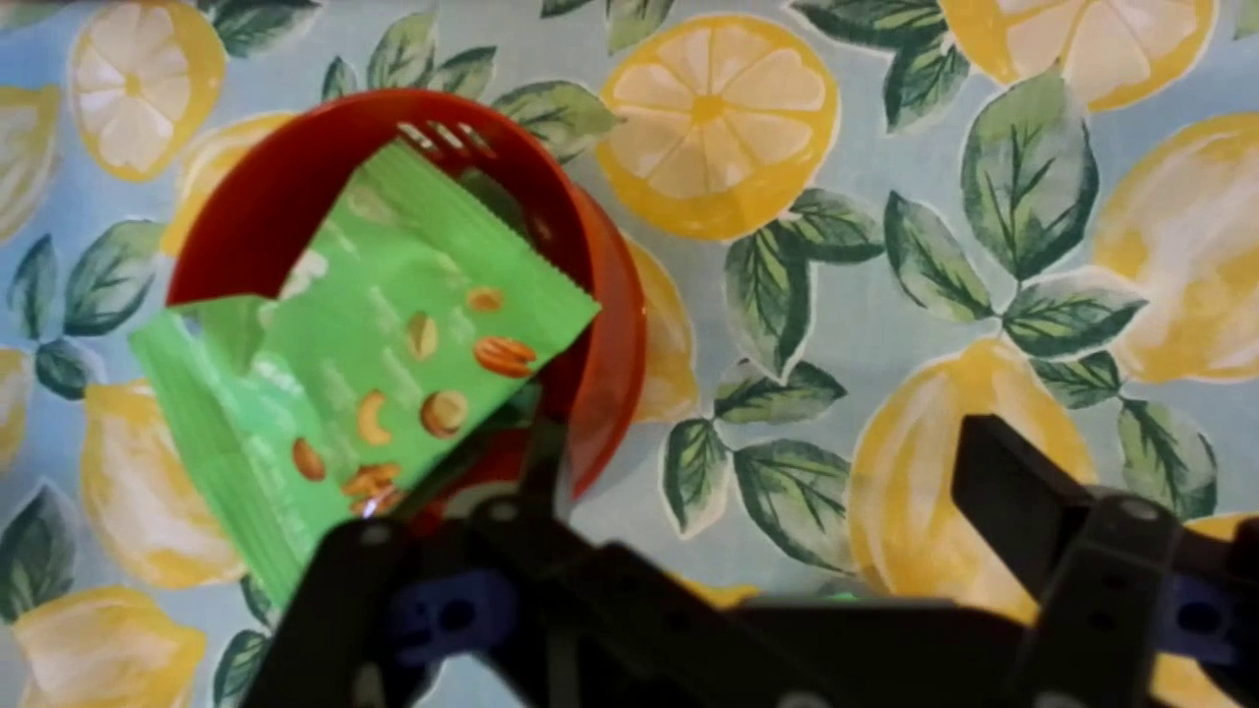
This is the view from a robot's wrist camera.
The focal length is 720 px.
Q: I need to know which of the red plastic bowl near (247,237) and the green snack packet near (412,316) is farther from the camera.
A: the red plastic bowl
